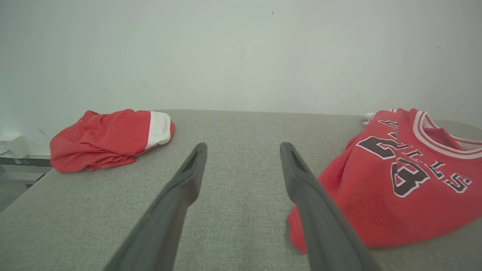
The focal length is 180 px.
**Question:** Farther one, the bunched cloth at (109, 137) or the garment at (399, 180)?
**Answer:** bunched cloth

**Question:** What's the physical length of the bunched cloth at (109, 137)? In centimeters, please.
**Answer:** 19.9

